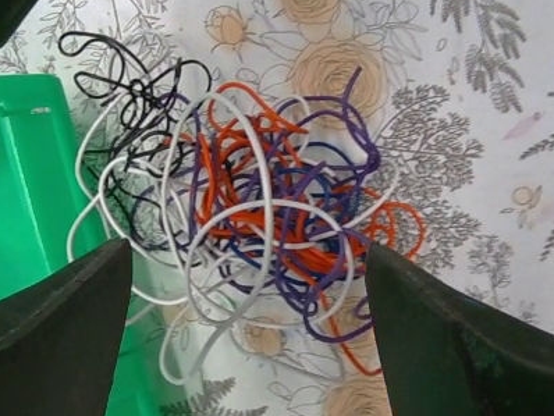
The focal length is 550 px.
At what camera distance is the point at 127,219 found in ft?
0.831

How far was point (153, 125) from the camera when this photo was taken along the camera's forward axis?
0.248 meters

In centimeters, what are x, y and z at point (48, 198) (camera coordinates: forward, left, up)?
(21.4, 9.2, 0.4)

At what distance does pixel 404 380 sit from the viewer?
0.274 feet

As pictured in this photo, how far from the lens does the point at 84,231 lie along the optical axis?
8.63 inches

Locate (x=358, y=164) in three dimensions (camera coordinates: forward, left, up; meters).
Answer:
(0.237, -0.035, 0.019)

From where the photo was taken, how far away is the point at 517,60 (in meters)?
0.228

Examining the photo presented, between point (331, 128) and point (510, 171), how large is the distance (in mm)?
76

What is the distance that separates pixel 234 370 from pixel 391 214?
100 mm

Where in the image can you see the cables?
(251, 208)

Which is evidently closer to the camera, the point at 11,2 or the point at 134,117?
the point at 11,2

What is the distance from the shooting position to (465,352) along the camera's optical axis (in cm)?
7.9

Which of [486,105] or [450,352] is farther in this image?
[486,105]

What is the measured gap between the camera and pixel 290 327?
247 millimetres

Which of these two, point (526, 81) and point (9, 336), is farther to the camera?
point (526, 81)

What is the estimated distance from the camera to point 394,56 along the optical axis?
23.4 cm

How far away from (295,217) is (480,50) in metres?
0.106
